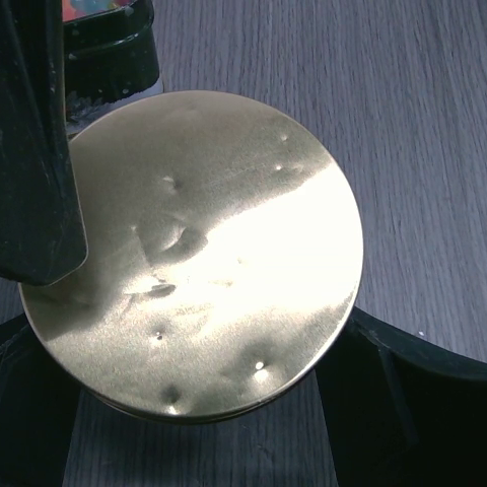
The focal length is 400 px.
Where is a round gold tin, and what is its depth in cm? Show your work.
Location: (208, 242)
Opposite edges: (145, 416), (255, 100)
Size in the image = sqrt((255 - 145)**2 + (416 - 100)**2) = 335 px
True size ~ 8.0 cm
Depth = focal length * true size / size in the image = 400 * 8.0 / 335 = 9.6 cm
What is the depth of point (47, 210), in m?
0.070
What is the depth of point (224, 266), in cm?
8.9
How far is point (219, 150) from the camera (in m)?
0.099
